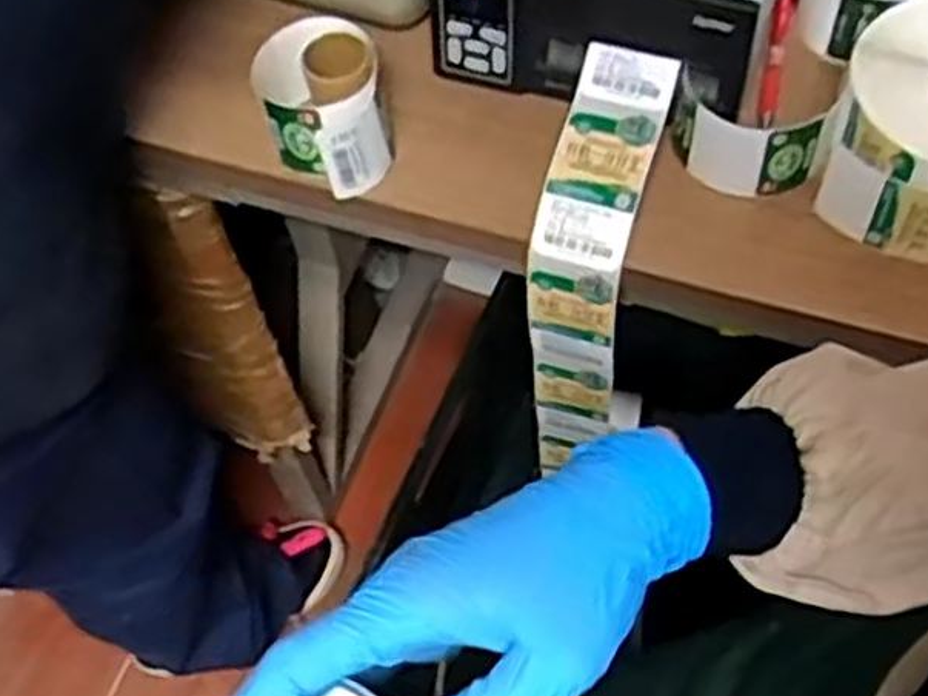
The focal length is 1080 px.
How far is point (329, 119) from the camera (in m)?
0.701
